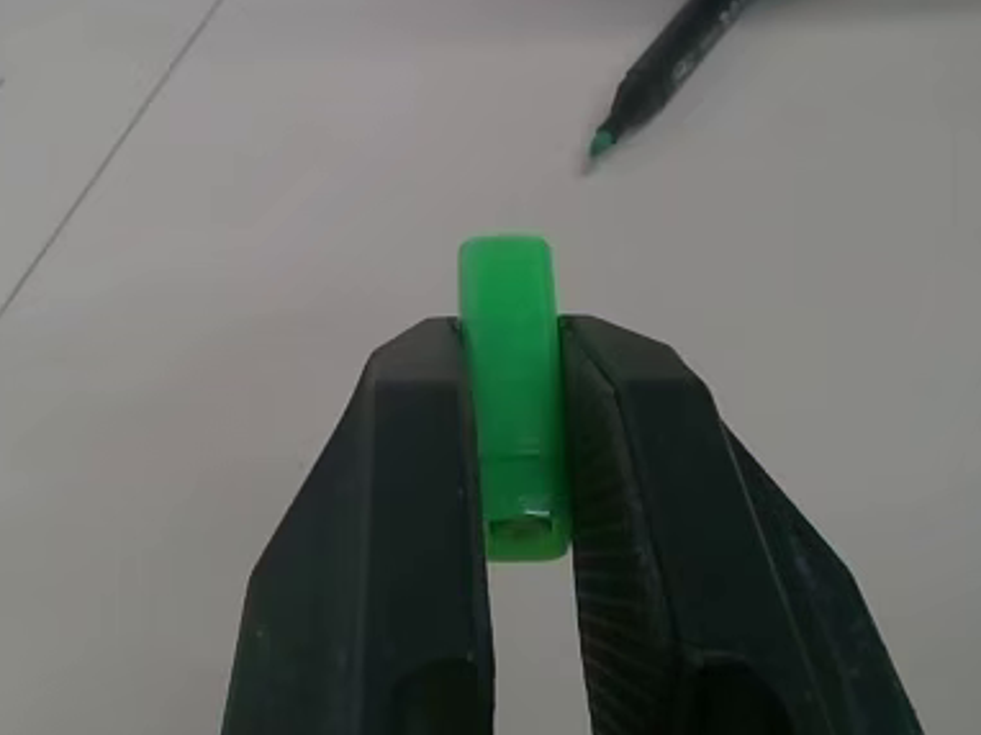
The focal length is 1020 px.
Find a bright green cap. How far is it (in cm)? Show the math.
Pixel: (509, 307)
Edges: (502, 238), (528, 558)
Size in the image = √((528 − 502)² + (558 − 238)²) = 321 px
Actual size ≈ 3.0 cm
Distance = focal length × actual size ÷ size in the image = 1020 × 3.0 ÷ 321 = 9.5 cm
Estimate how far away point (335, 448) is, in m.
0.075
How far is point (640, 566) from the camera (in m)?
0.065
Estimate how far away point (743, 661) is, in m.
0.059
